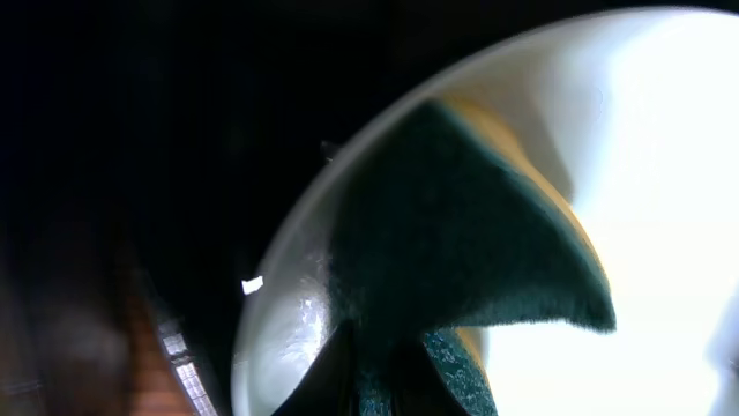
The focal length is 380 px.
What distance separates the sponge located at column 463, row 254 from the camera (inches)? Round it. Number only.
Answer:
4
What distance separates point column 50, row 393 from the camera (inches)? Round it. Number only.
Answer:
4
What distance separates point column 572, row 41 from the camera (inches)? Round it. Number only.
Answer:
4
What distance separates point column 547, row 279 from the camera (inches)? Round it. Number only.
Answer:
4
What distance separates point column 478, row 158 from the camera (inches)? Round it. Number only.
Answer:
4
What distance separates point column 561, row 172 from the camera (inches)? Round it. Number only.
Answer:
4
Range to point column 508, row 26 (inches)? Round it. Number only.
Answer:
3
